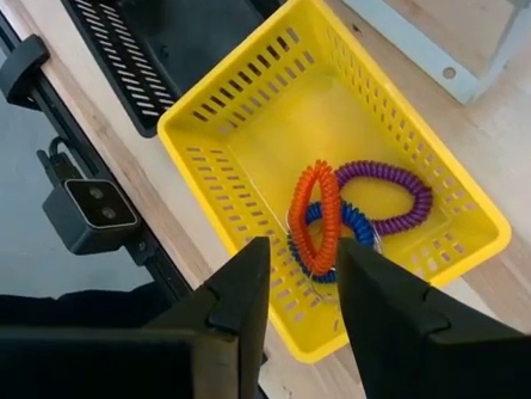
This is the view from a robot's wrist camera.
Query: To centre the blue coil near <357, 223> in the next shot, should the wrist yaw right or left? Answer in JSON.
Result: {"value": "right"}
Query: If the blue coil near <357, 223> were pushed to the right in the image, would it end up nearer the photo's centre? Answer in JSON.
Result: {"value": "no"}
